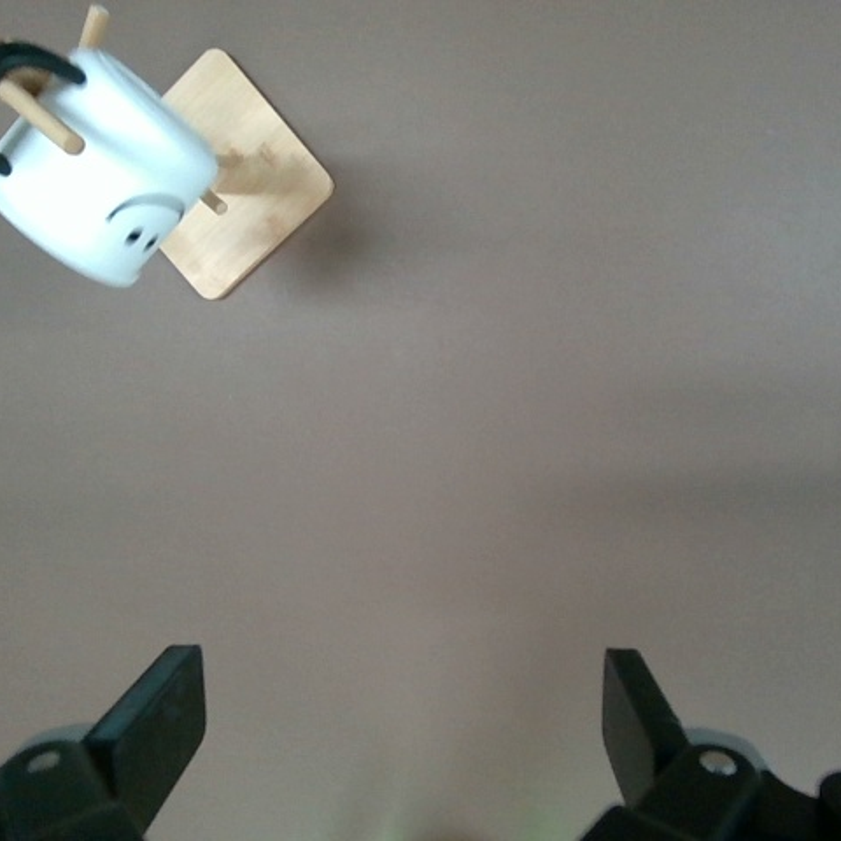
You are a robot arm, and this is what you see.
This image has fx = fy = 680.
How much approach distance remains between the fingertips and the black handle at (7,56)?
around 15.1 centimeters
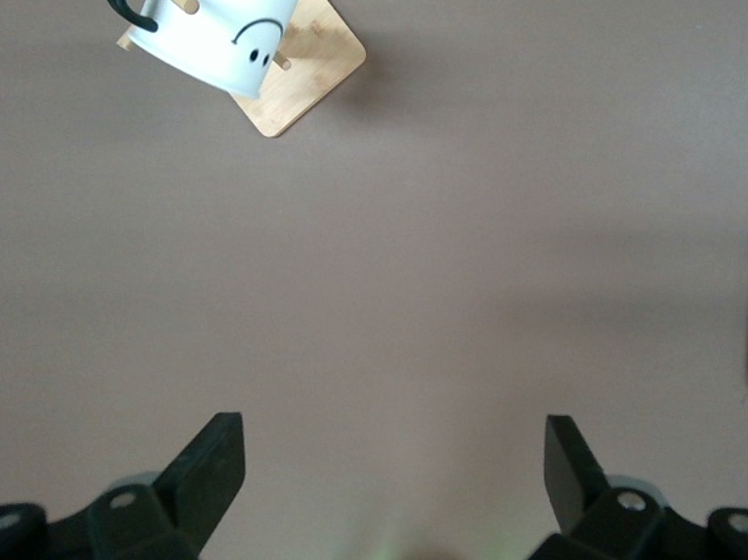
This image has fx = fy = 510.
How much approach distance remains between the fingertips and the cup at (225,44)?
around 17.7 centimeters
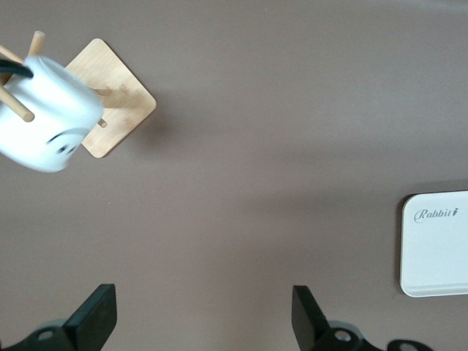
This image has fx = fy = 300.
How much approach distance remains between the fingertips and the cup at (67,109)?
around 13.2 centimeters
